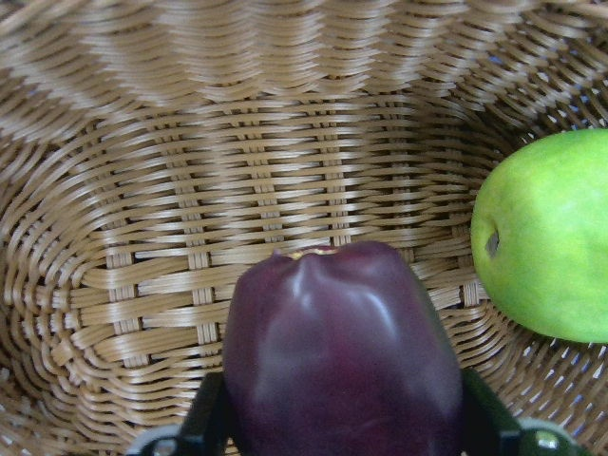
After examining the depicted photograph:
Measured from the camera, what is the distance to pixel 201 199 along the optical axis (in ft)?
0.636

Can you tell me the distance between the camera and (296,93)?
193mm

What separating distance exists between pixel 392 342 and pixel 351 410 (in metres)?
0.025

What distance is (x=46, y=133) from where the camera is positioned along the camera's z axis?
17.3 cm

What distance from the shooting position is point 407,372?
0.133 metres

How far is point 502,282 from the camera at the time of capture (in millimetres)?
173

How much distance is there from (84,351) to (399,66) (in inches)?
7.27

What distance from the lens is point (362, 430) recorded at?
0.450 ft

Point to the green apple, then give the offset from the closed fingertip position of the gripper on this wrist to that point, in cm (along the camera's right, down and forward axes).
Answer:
[546,237], offset (7.3, -5.4, -0.6)

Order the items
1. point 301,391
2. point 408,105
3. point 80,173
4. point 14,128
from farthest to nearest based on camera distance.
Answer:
point 408,105 → point 80,173 → point 14,128 → point 301,391

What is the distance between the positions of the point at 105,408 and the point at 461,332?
6.89 inches

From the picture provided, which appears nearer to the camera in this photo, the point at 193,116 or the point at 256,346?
the point at 256,346

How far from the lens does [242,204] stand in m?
0.198

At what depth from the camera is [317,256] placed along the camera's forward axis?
0.495 feet

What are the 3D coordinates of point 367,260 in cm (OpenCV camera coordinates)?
(2.1, 1.1, 14.9)

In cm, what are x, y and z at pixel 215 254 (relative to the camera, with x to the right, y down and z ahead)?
(-4.1, 1.2, 19.8)

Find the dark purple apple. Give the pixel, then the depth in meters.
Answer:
(341, 351), 0.136 meters

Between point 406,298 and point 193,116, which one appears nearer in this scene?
point 406,298

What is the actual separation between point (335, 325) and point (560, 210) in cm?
8.8
